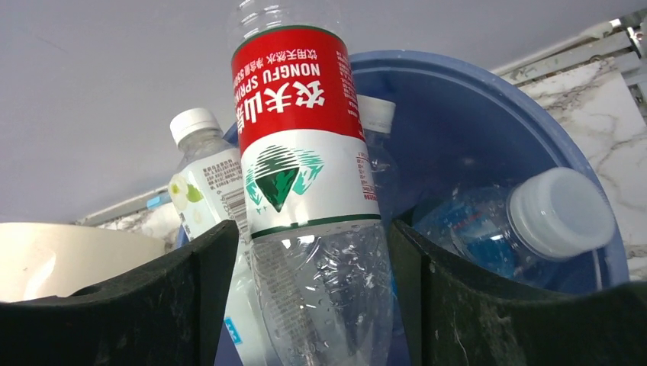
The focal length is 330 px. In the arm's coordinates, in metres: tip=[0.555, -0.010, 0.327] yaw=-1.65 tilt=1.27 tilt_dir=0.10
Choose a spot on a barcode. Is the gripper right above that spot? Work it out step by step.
Barcode: pixel (234, 197)
Spot straight below the gripper: (310, 226)
Offset right in the image ≈ -0.052 m
Offset up in the image ≈ 0.023 m
Image right, in the arm's axes = (cos(yaw), sin(yaw)) = (cos(-1.65), sin(-1.65)) = (-0.079, -0.997)
Image up, in the arm's axes = (-sin(yaw), cos(yaw)) = (0.997, -0.079)
Move = offset right × image right + offset up × image up = -0.052 × (-0.079, -0.997) + 0.023 × (0.997, -0.079) = (0.027, 0.050) m
Goal = tip + move = (0.555, -0.010) + (0.027, 0.050) = (0.582, 0.040) m
Distance to move = √(0.027² + 0.050²) = 0.057 m
Lined up (within 0.02 m)? 0.057 ≥ 0.02, so no
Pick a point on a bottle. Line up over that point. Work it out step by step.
Bottle: pixel (320, 253)
Spot straight below the gripper: (310, 226)
Offset right in the image ≈ 0.007 m
Offset up in the image ≈ -0.013 m
Image right, in the arm's axes = (cos(yaw), sin(yaw)) = (cos(-1.65), sin(-1.65)) = (-0.079, -0.997)
Image up, in the arm's axes = (-sin(yaw), cos(yaw)) = (0.997, -0.079)
Move = offset right × image right + offset up × image up = 0.007 × (-0.079, -0.997) + (-0.013) × (0.997, -0.079) = (-0.014, -0.006) m
Goal = tip + move = (0.555, -0.010) + (-0.014, -0.006) = (0.541, -0.016) m
Distance to move = √((-0.014)² + (-0.006)²) = 0.015 m
Lined up before the move (within 0.02 m)? 0.015 < 0.02, so yes
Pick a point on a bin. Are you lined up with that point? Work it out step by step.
Bin: pixel (477, 137)
Spot straight below the gripper: (310, 226)
Offset right in the image ≈ 0.071 m
Offset up in the image ≈ 0.061 m
Image right, in the arm's axes = (cos(yaw), sin(yaw)) = (cos(-1.65), sin(-1.65)) = (-0.079, -0.997)
Image up, in the arm's axes = (-sin(yaw), cos(yaw)) = (0.997, -0.079)
Move = offset right × image right + offset up × image up = 0.071 × (-0.079, -0.997) + 0.061 × (0.997, -0.079) = (0.055, -0.076) m
Goal = tip + move = (0.555, -0.010) + (0.055, -0.076) = (0.610, -0.086) m
Distance to move = √(0.055² + (-0.076)²) = 0.094 m
Lined up (within 0.02 m)? 0.094 ≥ 0.02, so no
